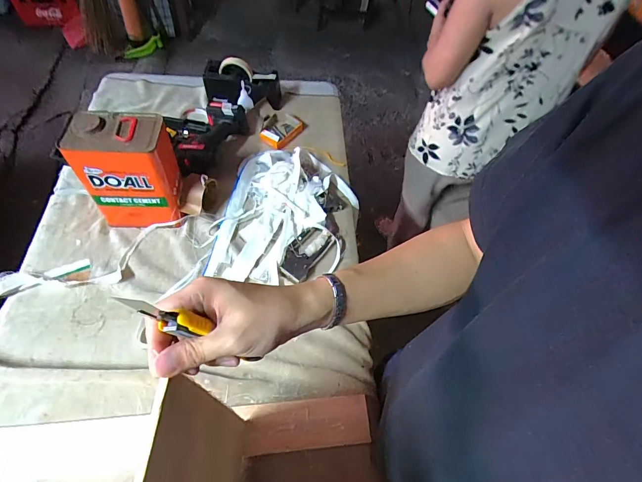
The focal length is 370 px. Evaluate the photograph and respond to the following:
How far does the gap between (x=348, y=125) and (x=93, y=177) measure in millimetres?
1773

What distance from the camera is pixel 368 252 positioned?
1745mm

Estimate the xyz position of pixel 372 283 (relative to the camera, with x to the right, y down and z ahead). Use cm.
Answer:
(5.0, 4.1, 35.5)

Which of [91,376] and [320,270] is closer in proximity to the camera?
[91,376]

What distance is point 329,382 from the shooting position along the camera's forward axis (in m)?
0.665

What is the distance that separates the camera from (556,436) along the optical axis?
23.0 centimetres

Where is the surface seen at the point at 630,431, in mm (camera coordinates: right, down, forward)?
(160, 98, 190)

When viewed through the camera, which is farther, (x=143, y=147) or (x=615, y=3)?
(x=615, y=3)

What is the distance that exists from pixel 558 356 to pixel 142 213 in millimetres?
766

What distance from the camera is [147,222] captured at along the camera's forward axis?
801mm

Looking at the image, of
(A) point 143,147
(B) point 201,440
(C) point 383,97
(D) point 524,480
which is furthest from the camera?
(C) point 383,97

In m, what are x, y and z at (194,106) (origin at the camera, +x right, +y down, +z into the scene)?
(-0.360, -0.384, 1.044)

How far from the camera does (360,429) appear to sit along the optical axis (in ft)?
2.052

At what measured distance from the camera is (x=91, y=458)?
58.7 centimetres

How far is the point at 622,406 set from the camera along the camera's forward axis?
19.4 centimetres

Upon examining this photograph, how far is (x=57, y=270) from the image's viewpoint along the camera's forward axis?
751 millimetres

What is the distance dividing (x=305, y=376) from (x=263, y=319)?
0.420 meters

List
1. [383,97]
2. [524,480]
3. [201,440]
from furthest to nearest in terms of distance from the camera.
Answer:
1. [383,97]
2. [201,440]
3. [524,480]

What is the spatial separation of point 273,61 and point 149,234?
200.4cm

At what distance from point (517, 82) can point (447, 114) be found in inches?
6.57

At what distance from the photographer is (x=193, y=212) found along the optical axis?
0.809m

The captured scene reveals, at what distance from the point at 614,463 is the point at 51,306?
84.8 cm

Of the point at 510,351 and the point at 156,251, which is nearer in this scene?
the point at 510,351
